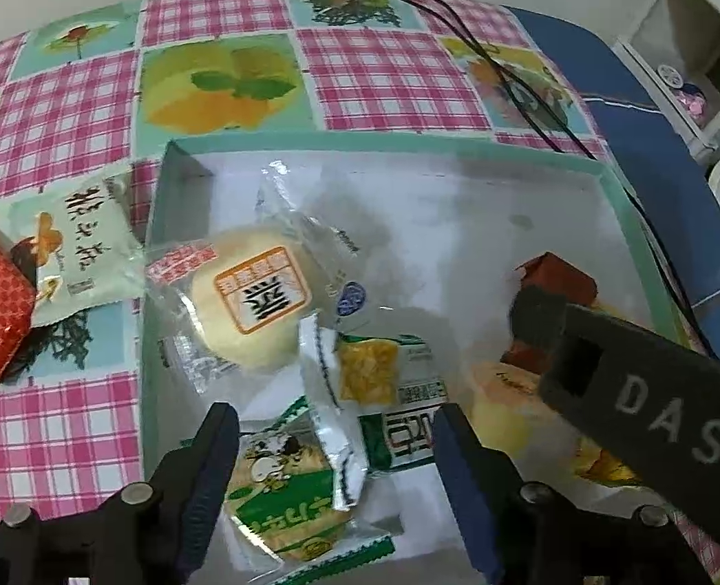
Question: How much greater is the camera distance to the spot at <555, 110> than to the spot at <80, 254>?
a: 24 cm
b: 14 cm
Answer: b: 14 cm

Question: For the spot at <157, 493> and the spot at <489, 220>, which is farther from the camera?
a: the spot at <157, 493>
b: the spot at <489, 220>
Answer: b: the spot at <489, 220>

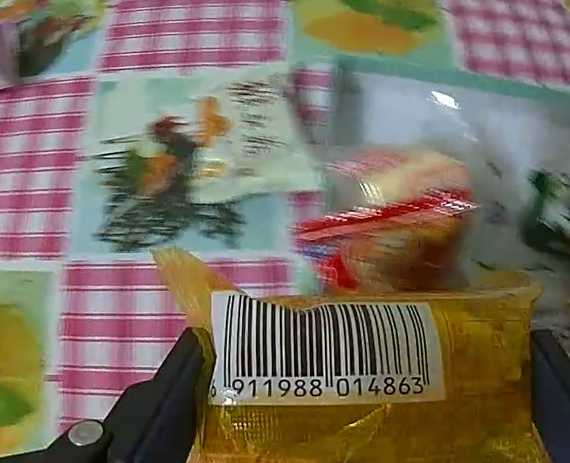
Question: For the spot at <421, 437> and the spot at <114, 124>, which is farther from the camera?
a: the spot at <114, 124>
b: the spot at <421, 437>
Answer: a: the spot at <114, 124>

